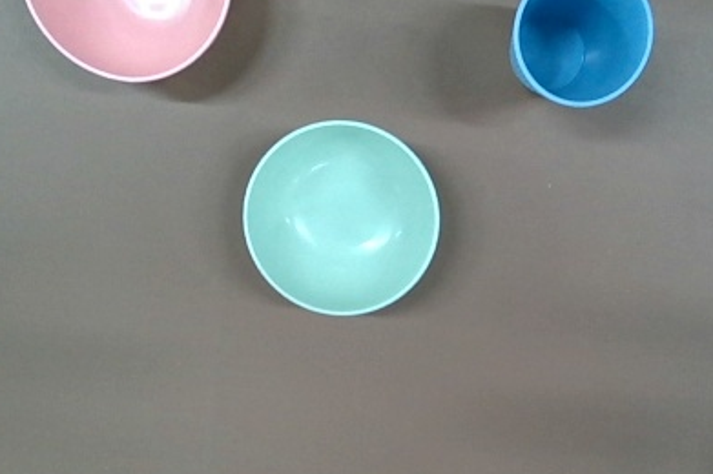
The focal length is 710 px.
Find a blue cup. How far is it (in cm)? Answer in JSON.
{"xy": [582, 33], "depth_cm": 50.9}
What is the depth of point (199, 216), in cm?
53.7
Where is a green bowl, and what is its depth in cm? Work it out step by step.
Location: (338, 203)
Opposite edges: (243, 217), (438, 217)
Span in pixels = 438 - 243 = 195 px
Physical span ≈ 13.6 cm
Distance from the camera = focal length × physical span / span in pixels = 710 × 13.6 / 195 = 49.5 cm
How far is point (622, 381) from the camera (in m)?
0.576
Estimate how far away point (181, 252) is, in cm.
54.2
